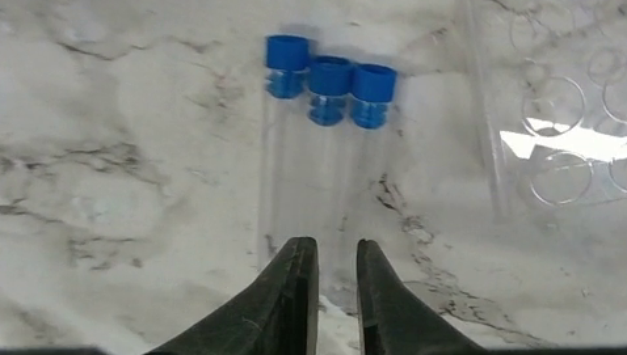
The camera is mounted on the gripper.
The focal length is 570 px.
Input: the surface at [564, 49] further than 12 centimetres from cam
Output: yes
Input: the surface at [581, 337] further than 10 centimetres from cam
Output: yes
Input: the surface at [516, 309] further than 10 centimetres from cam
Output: yes
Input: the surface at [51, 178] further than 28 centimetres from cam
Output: no
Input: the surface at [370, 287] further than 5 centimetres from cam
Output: yes
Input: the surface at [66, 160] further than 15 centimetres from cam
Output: yes
